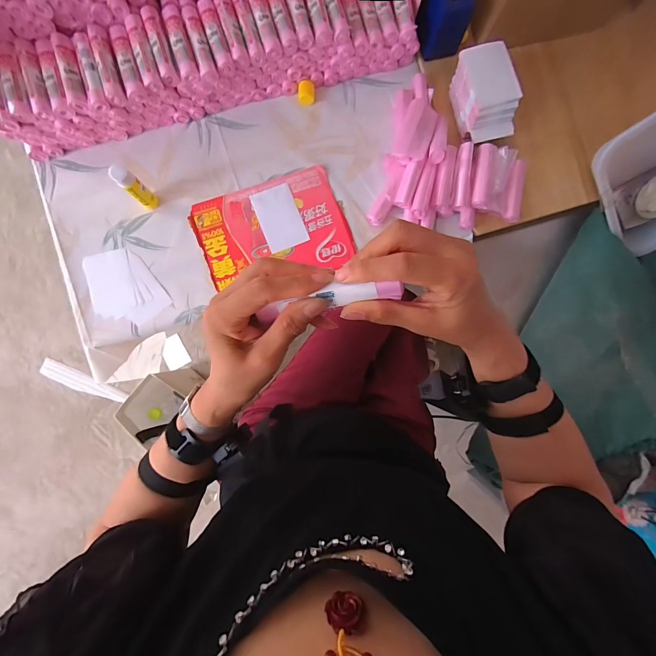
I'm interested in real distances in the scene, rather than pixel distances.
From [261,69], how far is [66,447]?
129.4 centimetres

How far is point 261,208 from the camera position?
61.9 cm

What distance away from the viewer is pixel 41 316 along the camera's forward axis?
115.2 cm

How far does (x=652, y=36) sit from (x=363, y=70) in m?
0.566

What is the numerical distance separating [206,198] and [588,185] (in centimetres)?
78.1

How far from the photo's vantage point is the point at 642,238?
2.222 feet

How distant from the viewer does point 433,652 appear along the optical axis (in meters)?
0.164

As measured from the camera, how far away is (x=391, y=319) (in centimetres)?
24.2

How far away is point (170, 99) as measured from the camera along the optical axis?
564 millimetres

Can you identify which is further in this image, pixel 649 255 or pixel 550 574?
pixel 649 255

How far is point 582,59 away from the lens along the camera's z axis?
660 mm

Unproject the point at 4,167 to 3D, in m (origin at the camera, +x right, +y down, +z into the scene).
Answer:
(-1.151, -0.570, 1.124)

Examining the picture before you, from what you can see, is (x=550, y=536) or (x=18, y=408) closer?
(x=550, y=536)

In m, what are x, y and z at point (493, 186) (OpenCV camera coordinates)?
(0.314, -0.270, 0.601)

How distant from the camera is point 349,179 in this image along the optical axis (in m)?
0.643

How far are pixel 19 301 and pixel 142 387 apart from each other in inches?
27.39

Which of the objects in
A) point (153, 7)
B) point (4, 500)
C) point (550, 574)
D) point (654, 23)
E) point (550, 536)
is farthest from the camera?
point (4, 500)

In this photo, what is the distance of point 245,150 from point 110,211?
280mm

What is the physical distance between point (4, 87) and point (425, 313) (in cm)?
74.7

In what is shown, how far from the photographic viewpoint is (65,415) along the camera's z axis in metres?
1.112

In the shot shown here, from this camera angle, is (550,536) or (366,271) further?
(550,536)

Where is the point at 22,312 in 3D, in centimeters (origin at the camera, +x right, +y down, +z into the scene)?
(-109.3, -5.5, 113.2)

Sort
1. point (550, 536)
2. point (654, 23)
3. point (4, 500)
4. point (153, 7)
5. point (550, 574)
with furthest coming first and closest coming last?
point (4, 500), point (654, 23), point (153, 7), point (550, 536), point (550, 574)
